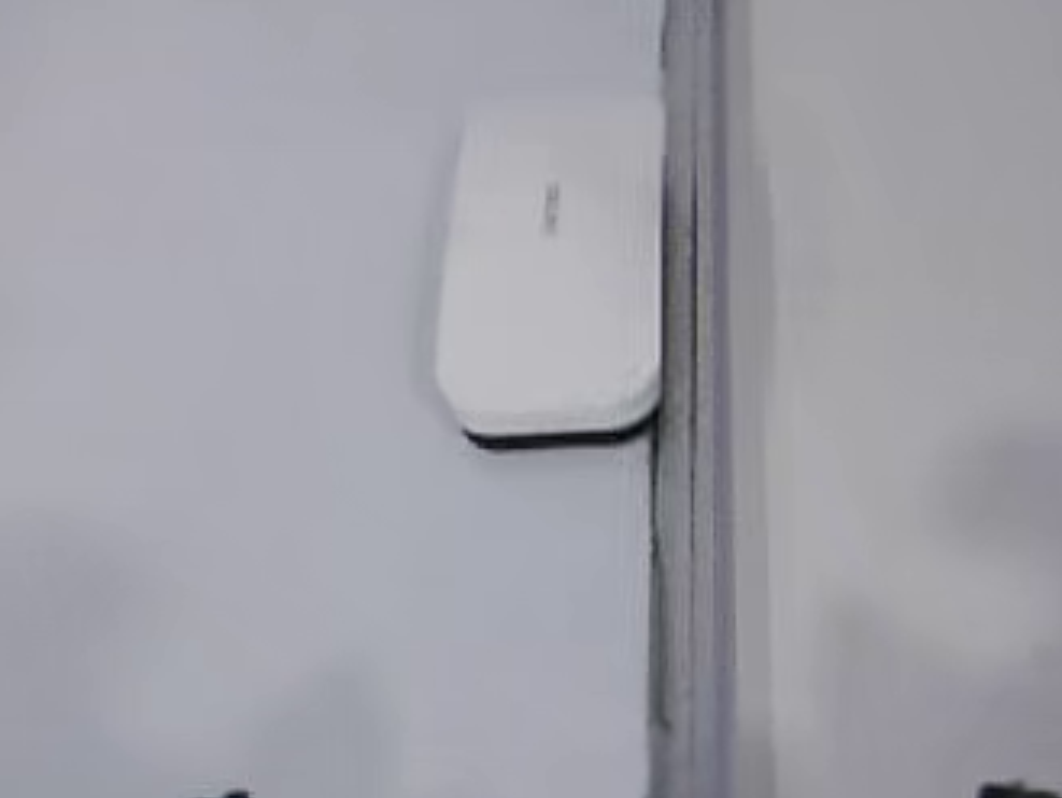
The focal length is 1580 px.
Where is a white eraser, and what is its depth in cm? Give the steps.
Pixel: (547, 311)
Opposite edges: (444, 269), (661, 272)
Apparent span = √((661 - 444)² + (272 - 269)²) = 217 px
Actual span ≈ 6.1 cm
Depth = focal length · actual span / apparent span = 1580 · 6.1 / 217 = 44.4 cm
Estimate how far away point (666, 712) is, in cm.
38.6
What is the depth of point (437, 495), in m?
0.436
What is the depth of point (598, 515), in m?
0.425
